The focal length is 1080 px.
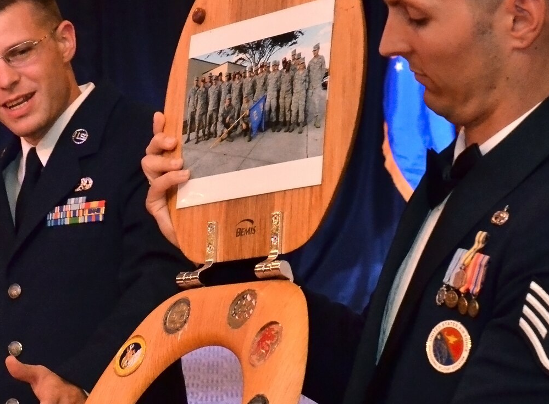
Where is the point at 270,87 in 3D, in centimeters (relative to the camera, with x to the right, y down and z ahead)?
(-1, -13, 127)

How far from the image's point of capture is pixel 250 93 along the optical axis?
1.30 m

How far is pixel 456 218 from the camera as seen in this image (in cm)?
109

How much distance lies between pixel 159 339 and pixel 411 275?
308 millimetres

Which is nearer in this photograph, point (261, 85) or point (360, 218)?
point (261, 85)

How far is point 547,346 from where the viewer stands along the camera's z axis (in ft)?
2.98

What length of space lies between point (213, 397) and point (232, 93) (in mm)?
3065

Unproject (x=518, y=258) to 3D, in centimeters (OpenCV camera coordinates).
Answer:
(21, 5, 97)

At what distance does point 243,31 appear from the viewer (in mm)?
1327

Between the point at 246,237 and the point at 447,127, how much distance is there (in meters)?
4.18

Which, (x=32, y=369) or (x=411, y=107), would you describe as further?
(x=411, y=107)

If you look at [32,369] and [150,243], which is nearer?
[32,369]

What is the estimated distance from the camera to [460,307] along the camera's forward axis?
1031 mm

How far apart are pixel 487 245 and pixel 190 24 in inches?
22.0

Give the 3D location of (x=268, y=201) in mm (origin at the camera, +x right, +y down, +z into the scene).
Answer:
(-7, 0, 1235)

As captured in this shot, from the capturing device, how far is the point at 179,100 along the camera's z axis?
1373 millimetres

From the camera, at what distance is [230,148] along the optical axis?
1.30m

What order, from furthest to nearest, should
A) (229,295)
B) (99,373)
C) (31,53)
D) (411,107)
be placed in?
(411,107)
(31,53)
(99,373)
(229,295)

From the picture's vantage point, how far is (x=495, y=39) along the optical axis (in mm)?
1061

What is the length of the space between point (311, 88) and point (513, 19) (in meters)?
0.26

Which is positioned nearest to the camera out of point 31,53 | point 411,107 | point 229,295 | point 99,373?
point 229,295

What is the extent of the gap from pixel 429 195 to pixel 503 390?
326 millimetres

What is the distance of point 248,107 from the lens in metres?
1.30
